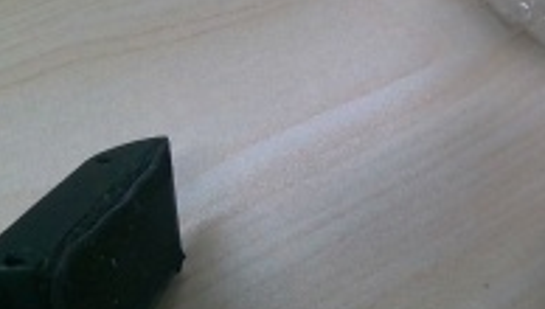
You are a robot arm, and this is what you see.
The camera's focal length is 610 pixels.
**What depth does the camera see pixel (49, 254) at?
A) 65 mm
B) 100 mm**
A) 65 mm

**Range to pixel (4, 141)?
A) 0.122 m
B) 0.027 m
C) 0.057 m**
A) 0.122 m

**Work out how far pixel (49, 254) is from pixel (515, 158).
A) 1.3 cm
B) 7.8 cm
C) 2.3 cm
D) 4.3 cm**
B) 7.8 cm

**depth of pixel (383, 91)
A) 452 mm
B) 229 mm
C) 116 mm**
C) 116 mm

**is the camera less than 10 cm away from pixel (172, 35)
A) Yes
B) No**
B) No

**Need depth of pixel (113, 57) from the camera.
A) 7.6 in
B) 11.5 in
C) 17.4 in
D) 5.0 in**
D) 5.0 in

